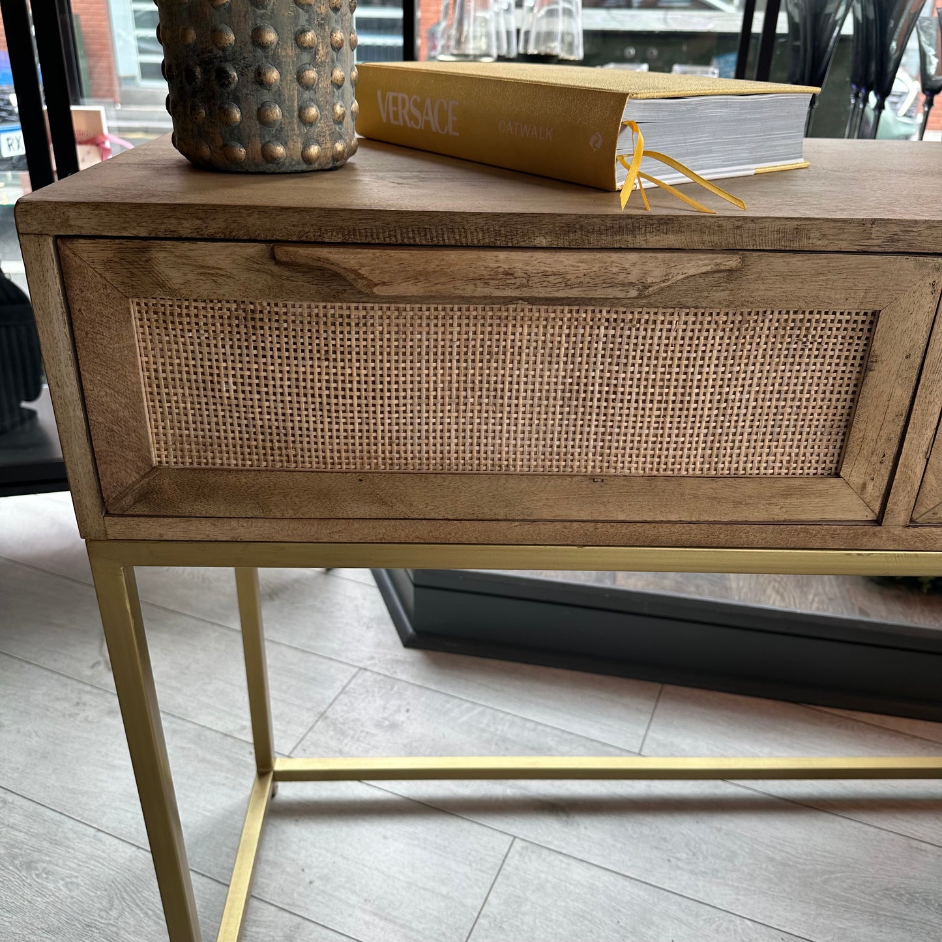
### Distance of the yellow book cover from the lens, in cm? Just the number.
88.6

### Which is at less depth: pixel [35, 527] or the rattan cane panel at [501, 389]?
rattan cane panel at [501, 389]

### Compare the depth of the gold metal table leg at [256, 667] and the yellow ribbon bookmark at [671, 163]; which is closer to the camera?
yellow ribbon bookmark

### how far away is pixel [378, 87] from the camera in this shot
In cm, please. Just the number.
102.4

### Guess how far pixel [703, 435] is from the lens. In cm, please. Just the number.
88.3

